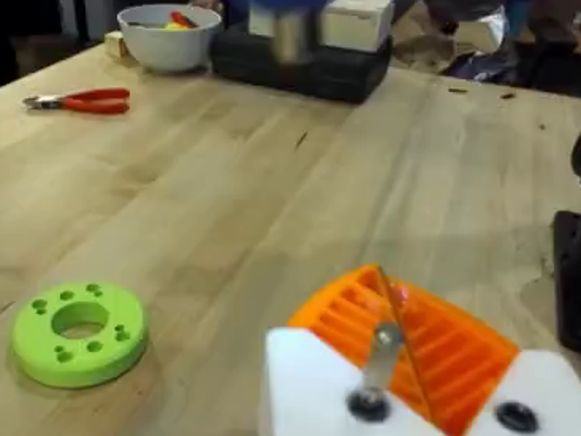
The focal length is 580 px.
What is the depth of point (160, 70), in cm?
84.3
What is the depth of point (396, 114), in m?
0.76
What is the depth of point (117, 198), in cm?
55.5
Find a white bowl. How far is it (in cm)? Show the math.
Position in the image: (165, 30)
Endpoints: (124, 38), (211, 38)
Apparent span = 211 − 124 = 87 px
True span ≈ 12.3 cm
Depth = focal length × true span / apparent span = 580 × 12.3 / 87 = 82.0 cm
